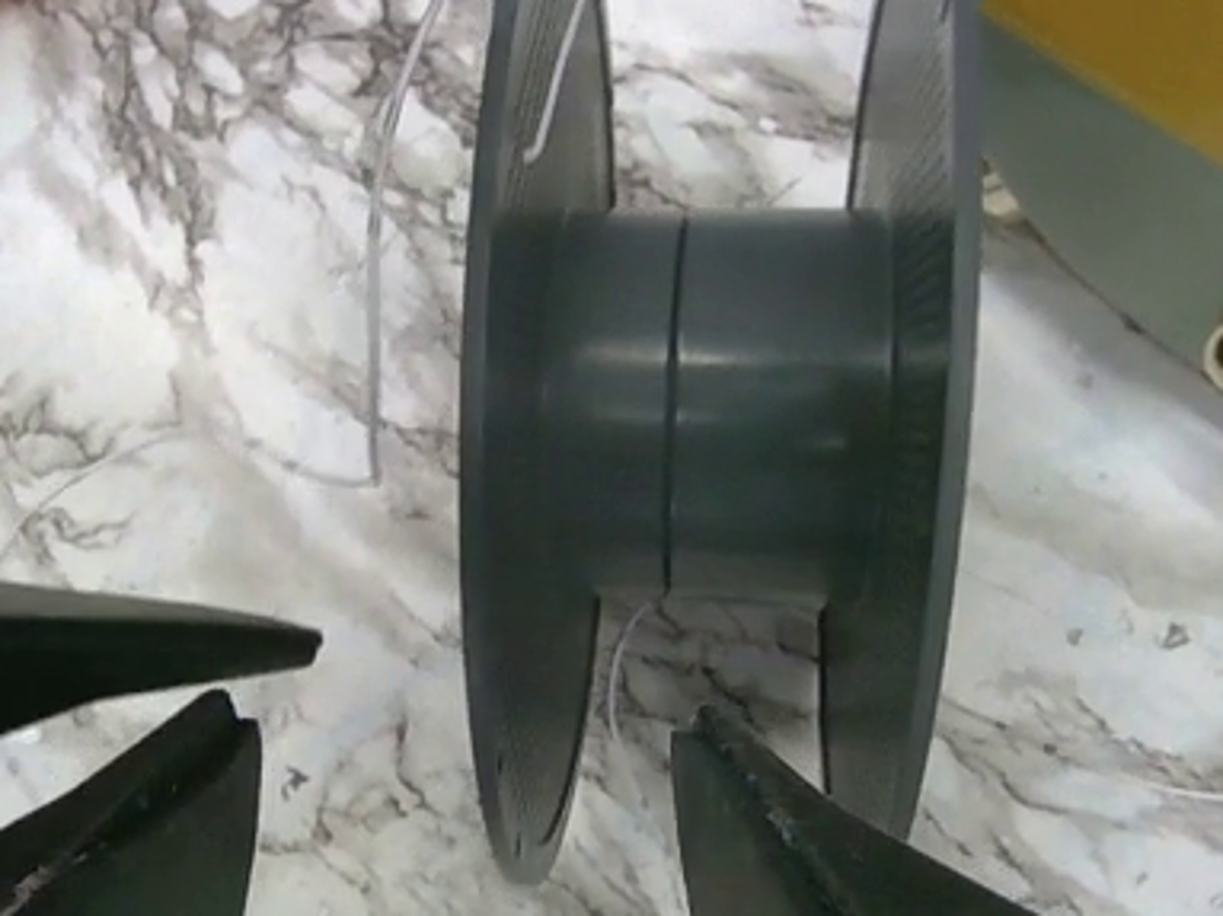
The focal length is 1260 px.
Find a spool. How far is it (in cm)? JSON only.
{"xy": [713, 403], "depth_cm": 22.2}
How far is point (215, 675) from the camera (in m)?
0.145
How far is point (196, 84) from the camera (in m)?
0.416
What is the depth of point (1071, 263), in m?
0.330
